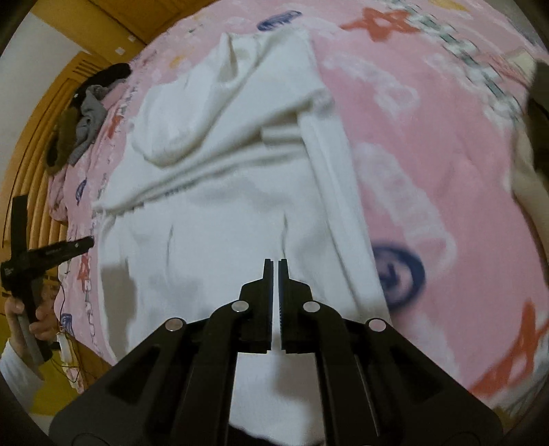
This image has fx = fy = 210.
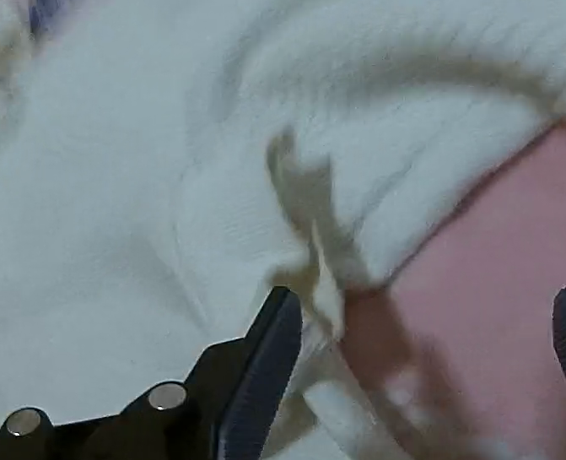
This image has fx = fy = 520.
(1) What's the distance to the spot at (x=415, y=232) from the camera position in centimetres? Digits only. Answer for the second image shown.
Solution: 19
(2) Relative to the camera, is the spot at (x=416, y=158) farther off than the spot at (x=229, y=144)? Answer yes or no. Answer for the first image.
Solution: no
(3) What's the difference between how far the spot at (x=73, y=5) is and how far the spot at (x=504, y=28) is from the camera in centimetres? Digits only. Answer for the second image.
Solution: 22
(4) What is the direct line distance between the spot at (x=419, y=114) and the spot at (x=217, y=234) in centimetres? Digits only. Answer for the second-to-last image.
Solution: 28
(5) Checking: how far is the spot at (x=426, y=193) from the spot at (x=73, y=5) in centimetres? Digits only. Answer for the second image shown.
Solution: 34
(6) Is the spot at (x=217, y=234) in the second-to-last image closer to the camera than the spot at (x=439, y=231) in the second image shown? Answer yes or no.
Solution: no
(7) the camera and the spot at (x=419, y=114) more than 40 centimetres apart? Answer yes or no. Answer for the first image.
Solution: no
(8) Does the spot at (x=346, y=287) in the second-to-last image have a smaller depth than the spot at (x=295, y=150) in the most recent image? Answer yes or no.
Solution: yes
